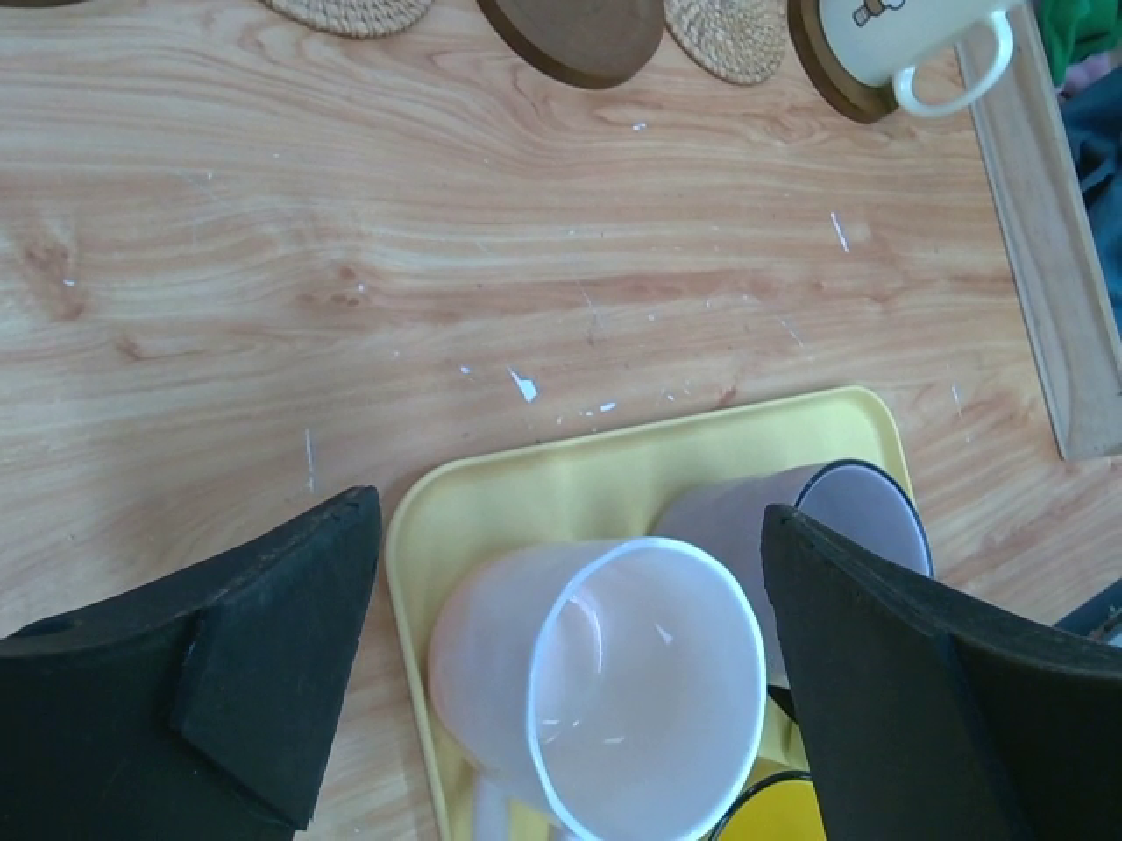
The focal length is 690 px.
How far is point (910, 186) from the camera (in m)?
0.479
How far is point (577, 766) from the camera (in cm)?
22.9
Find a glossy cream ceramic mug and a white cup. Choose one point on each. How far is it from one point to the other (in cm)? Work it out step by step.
Glossy cream ceramic mug: at (882, 39), depth ~ 41.8 cm
White cup: at (598, 684), depth ~ 26.8 cm
Gap in the image plane ~ 38.6 cm
Depth gap = 41.8 - 26.8 = 15.0 cm
Straight-line distance = sqrt(gap in the image plane**2 + depth gap**2) = sqrt(38.6**2 + 15.0**2) = 41.4 cm
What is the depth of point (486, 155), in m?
0.301
